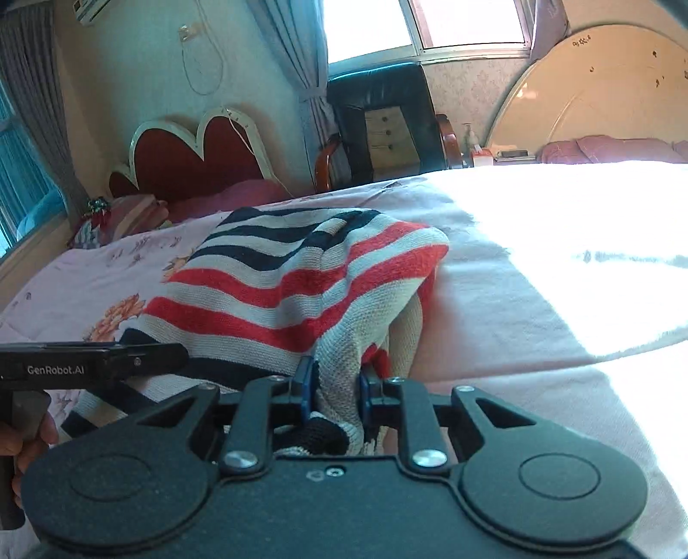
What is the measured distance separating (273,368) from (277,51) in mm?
1512

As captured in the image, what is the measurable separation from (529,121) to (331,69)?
0.979 meters

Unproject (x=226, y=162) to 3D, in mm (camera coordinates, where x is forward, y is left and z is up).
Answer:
(1621, 620, 738)

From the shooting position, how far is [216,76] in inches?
52.94

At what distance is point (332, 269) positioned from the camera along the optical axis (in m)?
0.208

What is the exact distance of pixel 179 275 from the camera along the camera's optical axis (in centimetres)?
23.8

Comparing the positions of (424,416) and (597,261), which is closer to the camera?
(424,416)

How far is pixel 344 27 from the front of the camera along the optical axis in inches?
44.67

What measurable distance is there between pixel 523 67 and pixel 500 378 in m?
1.567

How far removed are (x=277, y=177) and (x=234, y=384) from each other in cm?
170.2

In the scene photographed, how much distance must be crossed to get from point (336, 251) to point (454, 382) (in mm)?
117

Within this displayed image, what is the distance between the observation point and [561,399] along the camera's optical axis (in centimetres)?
13.3

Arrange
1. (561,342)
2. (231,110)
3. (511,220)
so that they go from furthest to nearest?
(231,110), (511,220), (561,342)

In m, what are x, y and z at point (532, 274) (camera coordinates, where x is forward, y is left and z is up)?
(0.206, -0.145, 0.014)

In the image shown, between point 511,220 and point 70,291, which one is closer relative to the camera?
point 511,220

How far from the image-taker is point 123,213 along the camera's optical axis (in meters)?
1.460

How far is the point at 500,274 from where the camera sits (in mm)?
217

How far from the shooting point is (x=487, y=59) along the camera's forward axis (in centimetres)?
104.5

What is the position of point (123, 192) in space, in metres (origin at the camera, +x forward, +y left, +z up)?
(1.889, 1.572, 0.742)

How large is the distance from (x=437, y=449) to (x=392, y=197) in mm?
327

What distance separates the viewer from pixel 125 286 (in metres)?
0.408

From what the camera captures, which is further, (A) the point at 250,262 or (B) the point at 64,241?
(B) the point at 64,241

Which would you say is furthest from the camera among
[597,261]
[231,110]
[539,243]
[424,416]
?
[231,110]
